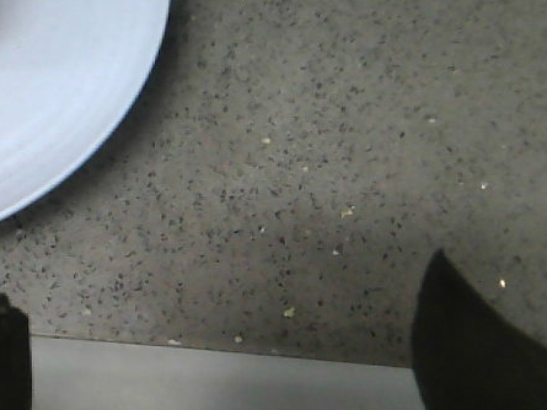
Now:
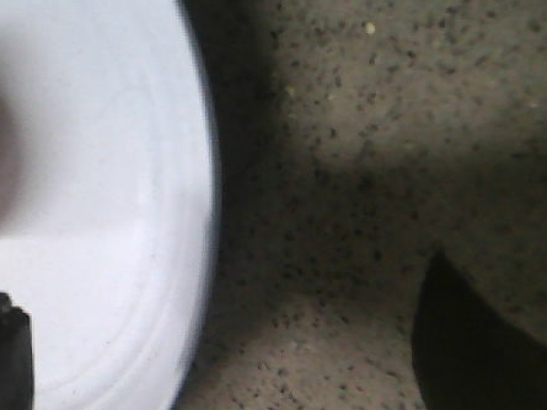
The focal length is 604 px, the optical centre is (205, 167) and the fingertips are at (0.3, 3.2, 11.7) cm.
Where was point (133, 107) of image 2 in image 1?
[88, 1]
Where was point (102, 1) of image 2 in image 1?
out of view
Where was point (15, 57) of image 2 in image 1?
out of view
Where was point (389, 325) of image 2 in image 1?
[224, 151]
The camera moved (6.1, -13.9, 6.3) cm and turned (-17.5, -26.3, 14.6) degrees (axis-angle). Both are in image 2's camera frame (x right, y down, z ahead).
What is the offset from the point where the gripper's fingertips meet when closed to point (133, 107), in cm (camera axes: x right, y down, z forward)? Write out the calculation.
Match in image 1: (88, 1)
Lens distortion: small
Without the rotation = (88, 1) rotated by (17.5, 26.3, -14.6) degrees = (302, -220)
Disparity in y = -220 - 107 = -327 px
Pixels from centre = -220 - 167 = -387 px
Depth = (focal length × move down - pixels from centre × move ahead) / disparity = (604 × (-13.9) - (-387) × 6.3) / (-327) = (-8395.6 - (-2438.1)) / (-327) = -5957.5 / (-327) = 18.2 cm
Right of the camera = (x - centre x) × depth / focal length = (133 - 205) × 18.2 / 604 = -2.2 cm
Down from the camera = (y - centre y) × depth / focal length = (107 - 167) × 18.2 / 604 = -1.8 cm
Offset = (right, down, depth) - fingertips = (-2.2, -1.8, 18.2) - (0.3, 3.2, 11.7) = (-2.5, -5.0, 6.5) cm
Is that point where the fingertips would close? no
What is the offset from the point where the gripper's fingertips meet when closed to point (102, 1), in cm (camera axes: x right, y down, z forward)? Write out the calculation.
Match in image 1: out of view, so can't triangulate
Depth ≈ 18.1 cm
Right of the camera = (x - centre x) × depth / focal length = (102 - 205) × 18.1 / 604 = -3.1 cm
Down from the camera = (y - centre y) × depth / focal length = (1 - 167) × 18.1 / 604 = -5.0 cm
Offset = (right, down, depth) - fingertips = (-3.1, -5.0, 18.1) - (0.3, 3.2, 11.7) = (-3.4, -8.2, 6.4) cm
Is that point where the fingertips would close? no
